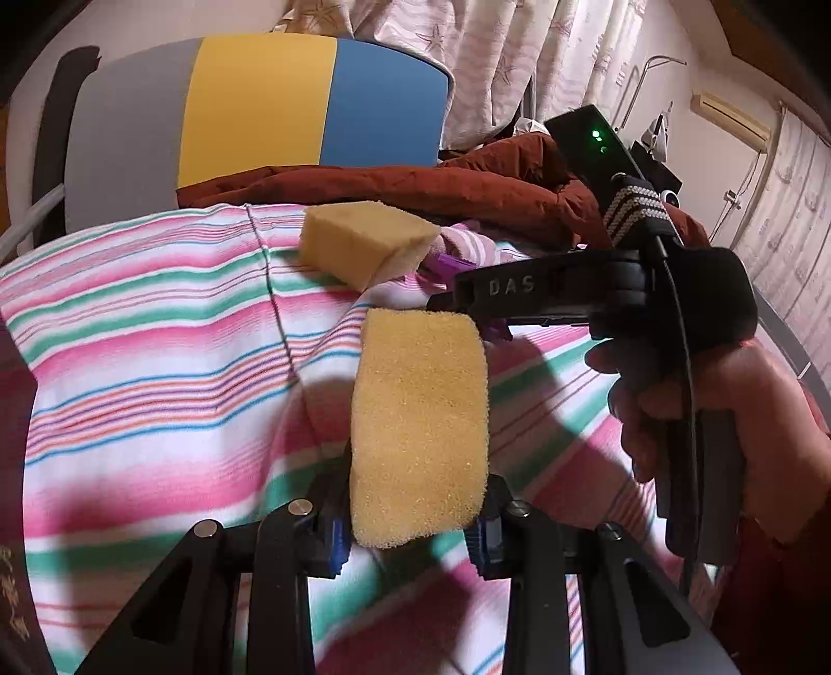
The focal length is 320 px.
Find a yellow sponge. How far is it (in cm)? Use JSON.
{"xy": [419, 399], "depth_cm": 8.2}
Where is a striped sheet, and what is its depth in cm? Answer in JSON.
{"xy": [191, 362], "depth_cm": 14.0}
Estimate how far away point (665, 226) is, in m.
0.077
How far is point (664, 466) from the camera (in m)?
0.100
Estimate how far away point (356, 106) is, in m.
0.645
